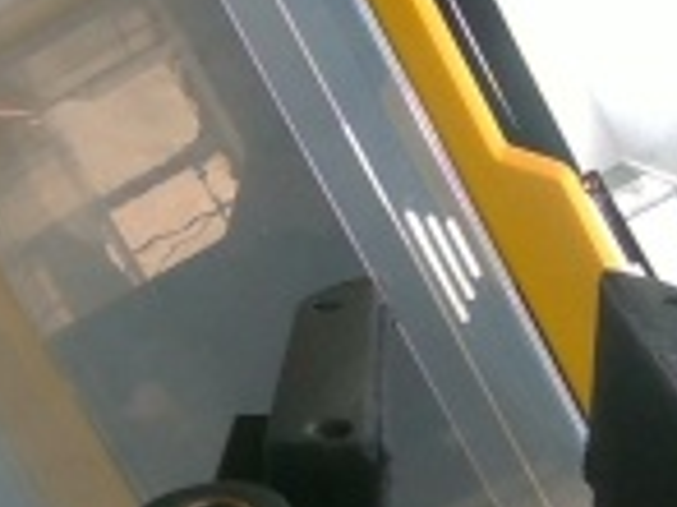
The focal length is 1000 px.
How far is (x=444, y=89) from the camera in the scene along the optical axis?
0.538 feet

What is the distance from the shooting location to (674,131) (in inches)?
126.64

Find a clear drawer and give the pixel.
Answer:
(117, 292)

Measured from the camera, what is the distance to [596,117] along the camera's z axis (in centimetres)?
325.3

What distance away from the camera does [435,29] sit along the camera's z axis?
0.540 ft
